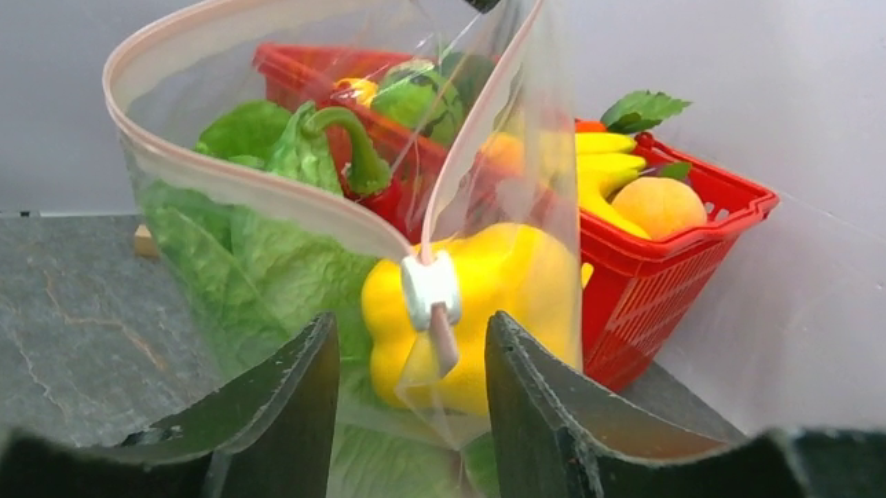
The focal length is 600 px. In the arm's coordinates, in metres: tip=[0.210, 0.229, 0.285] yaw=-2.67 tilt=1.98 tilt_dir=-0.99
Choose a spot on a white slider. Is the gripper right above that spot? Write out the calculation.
White slider: pixel (432, 290)
Where the gripper would land: below the image
Error right in the image ≈ 0.000 m
Error up in the image ≈ -0.016 m (as if seen from straight overhead; perspective puts the point's pixel above the landing spot)
Image right, in the arm's axes = (cos(yaw), sin(yaw)) = (cos(-2.67), sin(-2.67)) = (-0.891, -0.454)
Image up, in the arm's axes = (-sin(yaw), cos(yaw)) = (0.454, -0.891)
Move = error right × image right + error up × image up = 0.000 × (-0.891, -0.454) + (-0.016) × (0.454, -0.891) = (-0.007, 0.014) m
Goal = tip + move = (0.210, 0.229) + (-0.007, 0.014) = (0.203, 0.243) m
Length of the move = √((-0.007)² + 0.014²) = 0.016 m
Lined up (within 0.02 m)? 0.016 < 0.02, so yes
